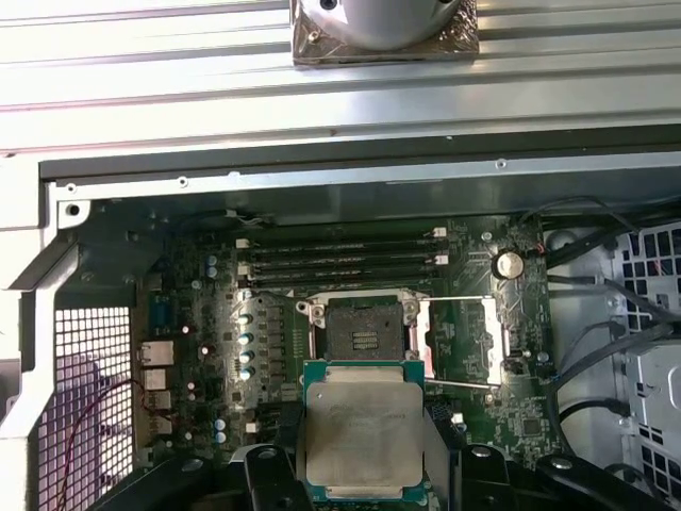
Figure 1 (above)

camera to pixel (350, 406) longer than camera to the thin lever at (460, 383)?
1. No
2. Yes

1.

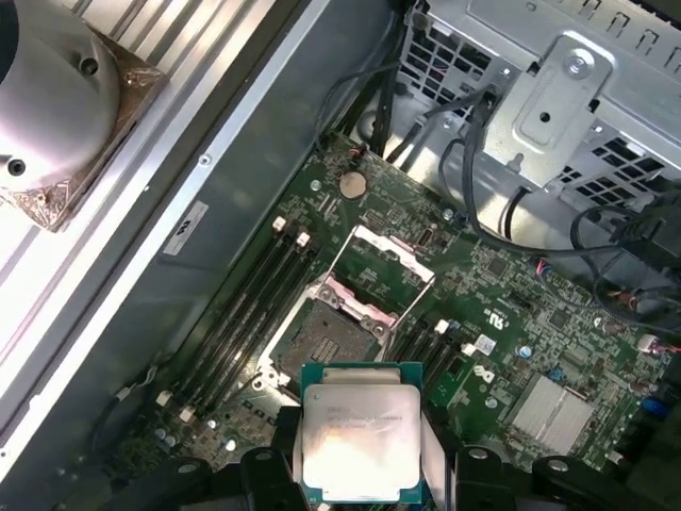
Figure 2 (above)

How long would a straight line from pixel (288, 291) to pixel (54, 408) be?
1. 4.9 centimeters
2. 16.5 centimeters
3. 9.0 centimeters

2.

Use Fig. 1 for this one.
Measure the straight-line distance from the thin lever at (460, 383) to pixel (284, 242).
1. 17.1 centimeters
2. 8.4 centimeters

1.

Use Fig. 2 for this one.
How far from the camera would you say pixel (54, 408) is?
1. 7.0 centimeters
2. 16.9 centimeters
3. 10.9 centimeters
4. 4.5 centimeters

2.

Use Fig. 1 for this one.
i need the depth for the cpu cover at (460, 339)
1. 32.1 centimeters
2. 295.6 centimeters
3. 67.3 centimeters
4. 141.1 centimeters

1.

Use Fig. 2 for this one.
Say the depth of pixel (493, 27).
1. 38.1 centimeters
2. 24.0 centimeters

2.

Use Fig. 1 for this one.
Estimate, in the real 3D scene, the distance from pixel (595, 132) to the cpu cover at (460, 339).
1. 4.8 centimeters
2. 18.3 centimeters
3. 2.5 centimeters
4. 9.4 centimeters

2.

